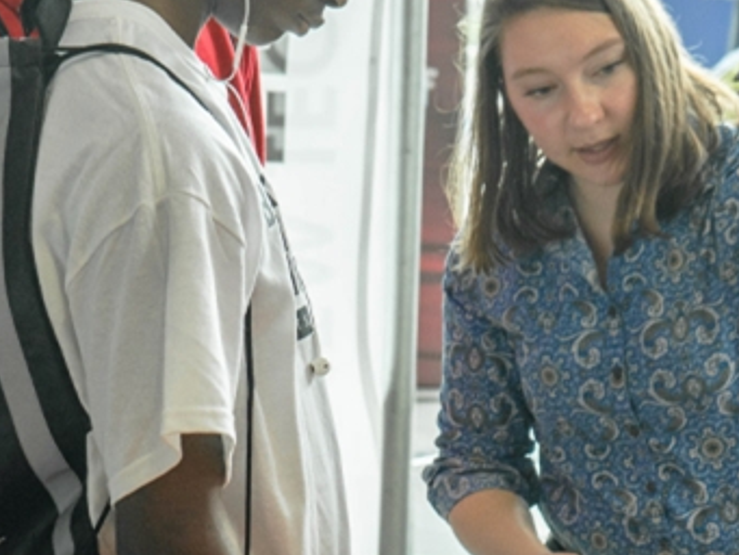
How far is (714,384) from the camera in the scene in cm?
217

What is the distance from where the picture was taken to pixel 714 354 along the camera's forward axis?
218cm

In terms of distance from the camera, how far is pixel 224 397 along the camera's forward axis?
1473mm

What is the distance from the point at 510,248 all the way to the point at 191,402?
899mm

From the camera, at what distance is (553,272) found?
2270mm

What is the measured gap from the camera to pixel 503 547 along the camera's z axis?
2201mm

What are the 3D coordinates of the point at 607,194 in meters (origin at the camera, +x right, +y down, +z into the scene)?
(0.25, -0.09, 2.29)

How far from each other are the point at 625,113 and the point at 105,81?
86cm

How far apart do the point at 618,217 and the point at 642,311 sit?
107 mm

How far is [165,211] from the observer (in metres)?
1.49

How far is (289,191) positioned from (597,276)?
147 centimetres

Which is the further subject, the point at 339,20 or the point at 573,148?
the point at 339,20

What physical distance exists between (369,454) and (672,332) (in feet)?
5.79

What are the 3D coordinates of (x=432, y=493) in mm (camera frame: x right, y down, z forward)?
(67, 228, 2308)

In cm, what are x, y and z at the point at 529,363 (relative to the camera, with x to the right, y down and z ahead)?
(17, 9, 226)

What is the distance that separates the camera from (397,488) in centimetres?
275

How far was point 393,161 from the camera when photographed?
2.83m

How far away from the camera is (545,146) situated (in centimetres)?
230

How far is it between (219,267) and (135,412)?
12 centimetres
